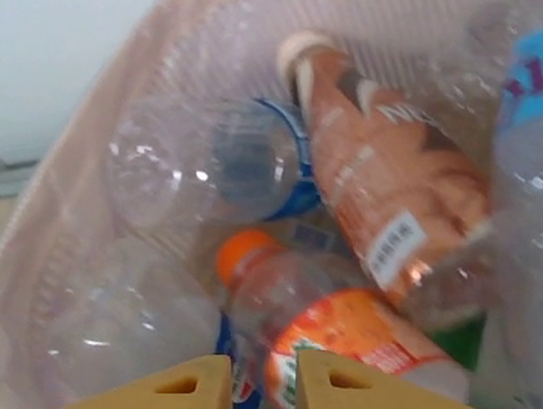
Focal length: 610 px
Say the depth of the point at (x=2, y=146).
[a] 607 millimetres
[b] 851 millimetres
Answer: b
How far does the camera sit from the bin located at (x=65, y=195)?
[a] 256 millimetres
[b] 150 millimetres
[c] 436 millimetres
[d] 743 millimetres
Answer: a
What's the distance to the point at (x=6, y=403) from the camera position?
[a] 209 millimetres
[b] 107 millimetres
Answer: a
How far from the camera would you say the plastic bottles located at (x=389, y=182) is?
[a] 132 millimetres
[b] 79 millimetres
[c] 220 millimetres
Answer: c
Determine the additional camera distance of the point at (x=152, y=113) over the point at (x=522, y=347).
[a] 163 millimetres
[b] 104 millimetres
[c] 43 millimetres
[d] 67 millimetres
Answer: b
Is the point at (x=127, y=398) at a shallower depth than the point at (x=58, y=164)?
[a] No
[b] Yes
Answer: b
Using depth, how far is the plastic bottles located at (x=389, y=182) from the bin located at (x=65, y=195)?
[a] 39 millimetres
[b] 248 millimetres
[c] 134 millimetres
[d] 73 millimetres
Answer: c
What depth does the camera see the point at (x=269, y=140) at?
[a] 150 millimetres
[b] 302 millimetres
Answer: b
